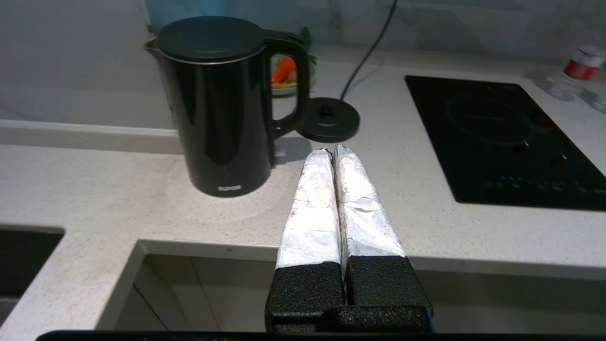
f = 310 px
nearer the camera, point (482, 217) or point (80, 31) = point (80, 31)
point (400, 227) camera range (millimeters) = 467
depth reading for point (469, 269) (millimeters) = 457
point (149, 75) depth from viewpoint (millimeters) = 445
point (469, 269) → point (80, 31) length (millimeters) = 646
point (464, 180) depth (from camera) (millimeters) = 542
